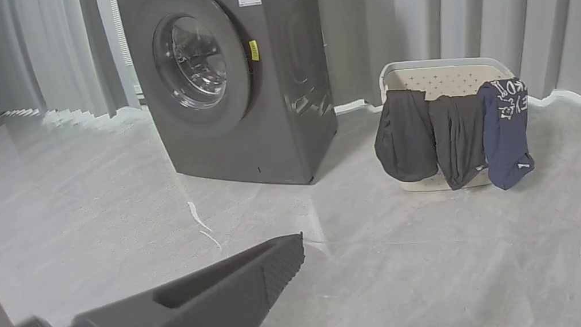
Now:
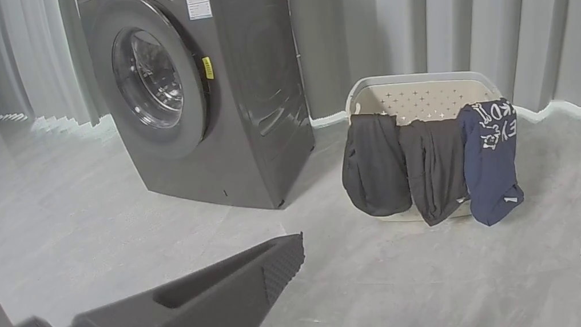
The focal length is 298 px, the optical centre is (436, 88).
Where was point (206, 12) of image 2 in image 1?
[256, 0]
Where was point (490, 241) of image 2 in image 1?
[505, 206]
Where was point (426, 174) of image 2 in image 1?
[451, 142]
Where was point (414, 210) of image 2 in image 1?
[440, 175]
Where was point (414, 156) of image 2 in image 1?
[442, 127]
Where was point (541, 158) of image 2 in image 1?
[547, 138]
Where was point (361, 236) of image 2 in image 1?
[389, 204]
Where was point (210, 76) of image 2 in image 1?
[255, 58]
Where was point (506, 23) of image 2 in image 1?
[513, 17]
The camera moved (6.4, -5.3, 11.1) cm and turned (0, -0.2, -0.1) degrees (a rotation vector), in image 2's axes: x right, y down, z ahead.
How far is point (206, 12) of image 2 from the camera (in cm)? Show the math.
Same point in image 1: (256, 0)
Lens distortion: too large to triangulate
Depth by eye ≈ 55.7 cm
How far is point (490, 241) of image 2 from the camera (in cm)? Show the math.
Same point in image 1: (505, 206)
Lens distortion: too large to triangulate
Depth by eye ≈ 73.2 cm
